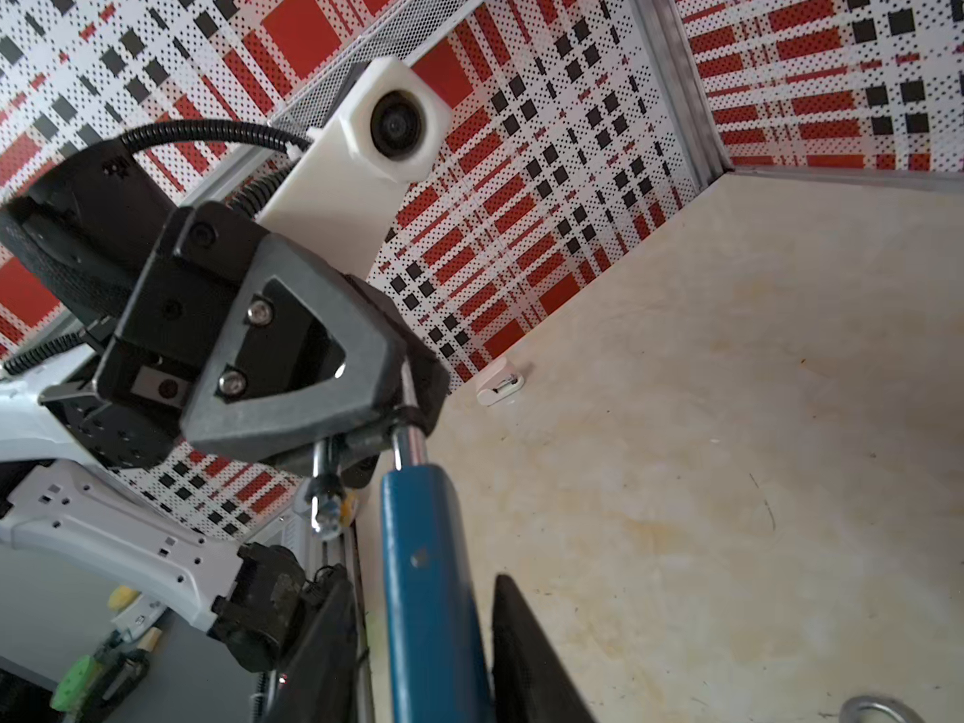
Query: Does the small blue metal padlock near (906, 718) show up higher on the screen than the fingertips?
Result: No.
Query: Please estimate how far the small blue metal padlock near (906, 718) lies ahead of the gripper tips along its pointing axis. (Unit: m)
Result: About 0.06 m.
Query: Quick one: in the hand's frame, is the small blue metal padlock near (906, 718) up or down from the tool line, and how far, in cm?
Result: You'd move 18 cm down.
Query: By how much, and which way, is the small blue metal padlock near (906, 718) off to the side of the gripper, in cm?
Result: Maybe 25 cm right.
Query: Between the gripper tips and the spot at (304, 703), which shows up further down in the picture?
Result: The spot at (304, 703) is further down in the picture.
